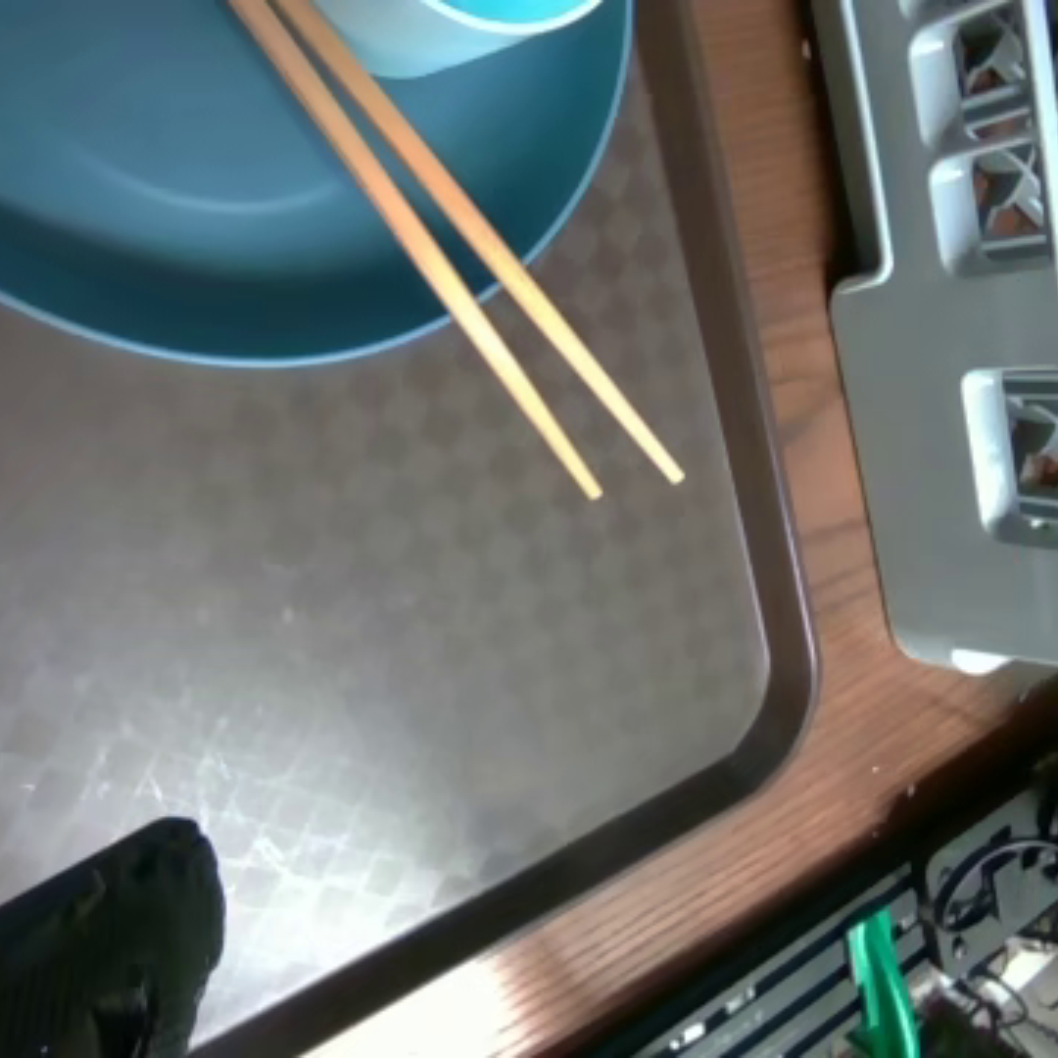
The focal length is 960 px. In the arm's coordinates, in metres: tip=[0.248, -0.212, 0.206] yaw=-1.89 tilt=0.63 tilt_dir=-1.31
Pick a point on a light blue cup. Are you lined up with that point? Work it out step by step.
Light blue cup: at (412, 48)
Where the gripper would land, going straight down: (260, 561)
Error right in the image ≈ 0.031 m
Error up in the image ≈ 0.131 m
Image right, in the arm's axes = (cos(yaw), sin(yaw)) = (cos(-1.89), sin(-1.89)) = (-0.314, -0.949)
Image up, in the arm's axes = (-sin(yaw), cos(yaw)) = (0.949, -0.314)
Move = error right × image right + error up × image up = 0.031 × (-0.314, -0.949) + 0.131 × (0.949, -0.314) = (0.115, -0.071) m
Goal = tip + move = (0.248, -0.212) + (0.115, -0.071) = (0.363, -0.283) m
Length of the move = √(0.115² + (-0.071)²) = 0.135 m
Lined up (within 0.02 m)? 0.135 ≥ 0.02, so no
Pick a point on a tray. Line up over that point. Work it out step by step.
Tray: at (248, 601)
Where the gripper would land, going straight down: (260, 561)
Error right in the image ≈ -0.004 m
Error up in the image ≈ -0.011 m
Image right, in the arm's axes = (cos(yaw), sin(yaw)) = (cos(-1.89), sin(-1.89)) = (-0.314, -0.949)
Image up, in the arm's axes = (-sin(yaw), cos(yaw)) = (0.949, -0.314)
Move = error right × image right + error up × image up = -0.004 × (-0.314, -0.949) + (-0.011) × (0.949, -0.314) = (-0.009, 0.007) m
Goal = tip + move = (0.248, -0.212) + (-0.009, 0.007) = (0.239, -0.205) m
Length of the move = √((-0.009)² + 0.007²) = 0.011 m
Lined up already (within 0.02 m)? 0.011 < 0.02, so yes
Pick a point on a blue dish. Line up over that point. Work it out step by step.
Blue dish: at (72, 142)
Where the gripper would land, going straight down: (260, 561)
Error right in the image ≈ -0.041 m
Error up in the image ≈ 0.110 m
Image right, in the arm's axes = (cos(yaw), sin(yaw)) = (cos(-1.89), sin(-1.89)) = (-0.314, -0.949)
Image up, in the arm's axes = (-sin(yaw), cos(yaw)) = (0.949, -0.314)
Move = error right × image right + error up × image up = -0.041 × (-0.314, -0.949) + 0.110 × (0.949, -0.314) = (0.117, 0.004) m
Goal = tip + move = (0.248, -0.212) + (0.117, 0.004) = (0.365, -0.208) m
Length of the move = √(0.117² + 0.004²) = 0.117 m
Lined up already (within 0.02 m)? 0.117 ≥ 0.02, so no
